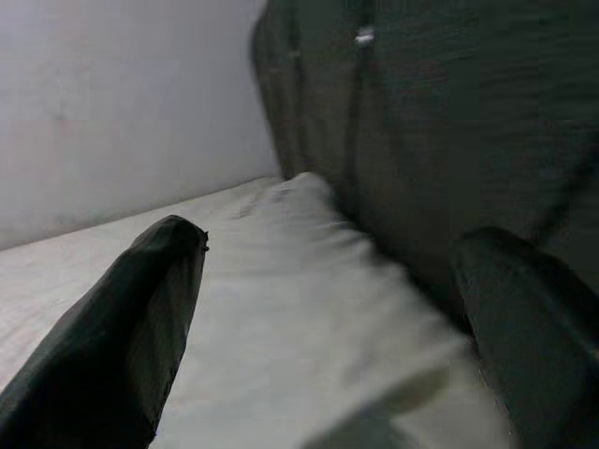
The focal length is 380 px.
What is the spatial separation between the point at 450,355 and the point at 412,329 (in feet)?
0.089

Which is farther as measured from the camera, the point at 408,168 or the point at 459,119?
the point at 408,168

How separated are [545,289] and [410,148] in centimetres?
24.0

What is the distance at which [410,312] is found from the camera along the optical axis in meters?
0.244

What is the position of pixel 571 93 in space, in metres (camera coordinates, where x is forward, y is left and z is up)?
(0.148, -0.104, 0.050)

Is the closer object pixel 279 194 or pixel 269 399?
pixel 269 399

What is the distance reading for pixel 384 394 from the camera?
0.194 m

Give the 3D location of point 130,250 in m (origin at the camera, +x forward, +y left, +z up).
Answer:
(0.078, 0.035, -0.006)

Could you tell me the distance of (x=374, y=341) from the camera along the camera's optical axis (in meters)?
0.226

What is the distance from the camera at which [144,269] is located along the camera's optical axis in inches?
2.76

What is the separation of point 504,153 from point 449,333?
0.349 ft

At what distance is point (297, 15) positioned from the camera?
0.552 meters

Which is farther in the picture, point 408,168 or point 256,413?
point 408,168

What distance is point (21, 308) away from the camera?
2.710 feet

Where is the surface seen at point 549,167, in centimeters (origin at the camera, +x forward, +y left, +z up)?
(16.6, -10.8, 2.3)

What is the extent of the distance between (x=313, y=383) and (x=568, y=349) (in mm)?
174

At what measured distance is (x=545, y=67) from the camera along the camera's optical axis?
156 mm

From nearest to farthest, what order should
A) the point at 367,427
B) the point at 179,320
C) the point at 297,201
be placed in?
the point at 179,320 < the point at 367,427 < the point at 297,201

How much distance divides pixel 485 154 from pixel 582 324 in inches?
6.44

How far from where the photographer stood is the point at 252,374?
240 mm

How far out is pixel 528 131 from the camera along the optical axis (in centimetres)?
17.3

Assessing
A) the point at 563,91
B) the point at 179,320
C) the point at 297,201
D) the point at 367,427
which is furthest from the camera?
the point at 297,201

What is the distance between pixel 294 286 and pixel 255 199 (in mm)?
288
